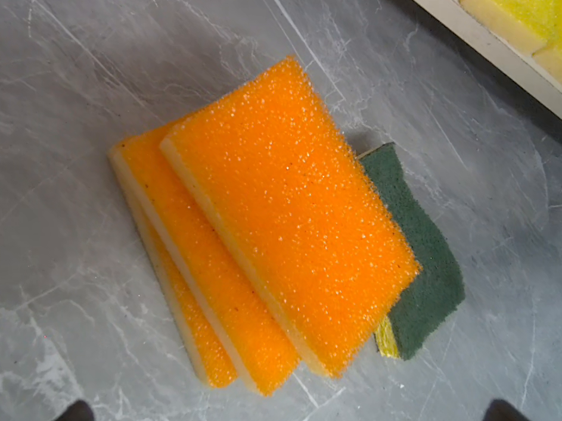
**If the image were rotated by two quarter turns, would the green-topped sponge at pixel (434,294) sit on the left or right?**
left

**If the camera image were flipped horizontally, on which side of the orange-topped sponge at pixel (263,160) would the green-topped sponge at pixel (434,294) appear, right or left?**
left

